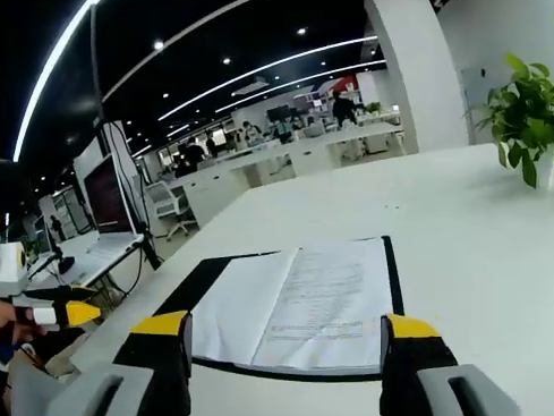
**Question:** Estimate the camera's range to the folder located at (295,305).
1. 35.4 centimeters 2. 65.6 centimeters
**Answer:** 1

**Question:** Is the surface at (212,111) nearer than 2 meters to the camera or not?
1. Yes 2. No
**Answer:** 2

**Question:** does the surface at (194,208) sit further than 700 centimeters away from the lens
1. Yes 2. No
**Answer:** 2

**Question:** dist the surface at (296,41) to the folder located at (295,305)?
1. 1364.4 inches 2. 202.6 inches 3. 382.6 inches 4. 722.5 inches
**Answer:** 2

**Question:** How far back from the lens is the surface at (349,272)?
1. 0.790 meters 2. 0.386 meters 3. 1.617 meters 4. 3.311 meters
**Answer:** 2

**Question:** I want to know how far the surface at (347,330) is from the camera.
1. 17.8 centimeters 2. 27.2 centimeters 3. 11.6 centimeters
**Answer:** 2

